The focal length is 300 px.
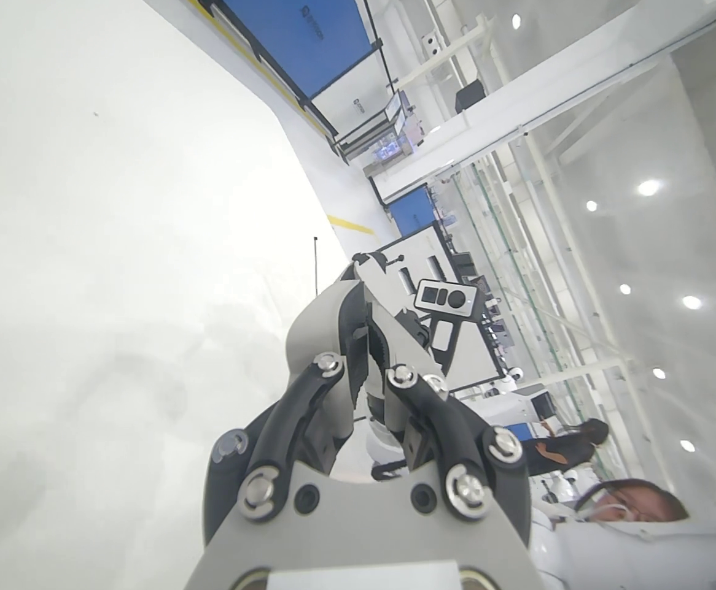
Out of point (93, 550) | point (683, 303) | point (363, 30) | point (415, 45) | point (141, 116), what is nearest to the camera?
point (93, 550)

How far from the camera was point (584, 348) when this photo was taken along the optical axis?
14.325ft

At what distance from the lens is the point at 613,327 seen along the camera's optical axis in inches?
156.02

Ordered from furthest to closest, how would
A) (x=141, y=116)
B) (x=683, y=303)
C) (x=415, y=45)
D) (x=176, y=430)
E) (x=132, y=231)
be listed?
1. (x=415, y=45)
2. (x=683, y=303)
3. (x=141, y=116)
4. (x=132, y=231)
5. (x=176, y=430)

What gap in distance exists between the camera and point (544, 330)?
179.24 inches

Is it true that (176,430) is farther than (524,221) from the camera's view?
No

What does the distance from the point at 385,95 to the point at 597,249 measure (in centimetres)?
349.8

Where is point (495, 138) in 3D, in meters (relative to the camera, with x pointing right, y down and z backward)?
(1.585, -1.792, -3.155)

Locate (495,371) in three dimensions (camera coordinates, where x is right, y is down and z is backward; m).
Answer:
(0.558, 0.313, -1.093)

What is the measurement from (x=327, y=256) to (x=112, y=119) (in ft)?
1.104

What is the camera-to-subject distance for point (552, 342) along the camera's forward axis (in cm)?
456.5

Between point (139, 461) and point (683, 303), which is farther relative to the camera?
point (683, 303)

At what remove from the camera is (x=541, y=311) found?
177.28 inches

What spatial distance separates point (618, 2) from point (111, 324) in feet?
13.337

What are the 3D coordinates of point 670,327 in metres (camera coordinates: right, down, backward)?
(3.736, 0.375, -3.082)

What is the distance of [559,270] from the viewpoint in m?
4.376

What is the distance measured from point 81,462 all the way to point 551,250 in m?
5.381

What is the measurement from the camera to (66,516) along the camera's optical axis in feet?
0.411

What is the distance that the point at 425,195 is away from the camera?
439.3 cm

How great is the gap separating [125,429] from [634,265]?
4.772m

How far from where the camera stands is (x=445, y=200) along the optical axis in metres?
4.665

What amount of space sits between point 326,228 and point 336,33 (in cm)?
253.0

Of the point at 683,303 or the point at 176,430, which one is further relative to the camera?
the point at 683,303
